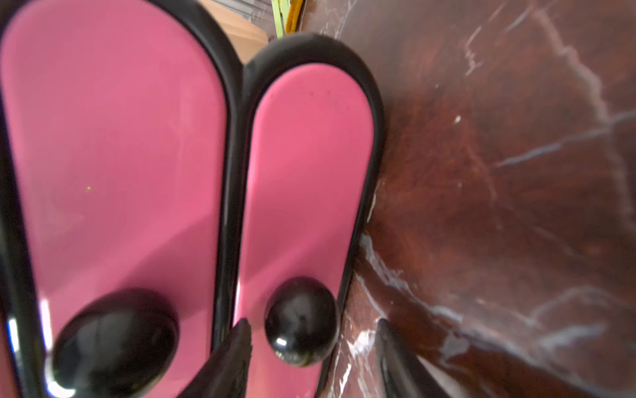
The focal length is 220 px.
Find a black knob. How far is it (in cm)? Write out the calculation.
Position in the image: (301, 314)
Opposite edges: (265, 331), (337, 312)
Span in pixels = sqrt((337 - 265)^2 + (331 - 312)^2) = 74 px
Real span ≈ 2.9 cm
Distance = focal length * real span / span in pixels = 220 * 2.9 / 74 = 8.6 cm
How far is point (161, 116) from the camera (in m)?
0.065
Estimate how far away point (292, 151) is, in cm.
7.9
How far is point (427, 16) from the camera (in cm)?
8.4
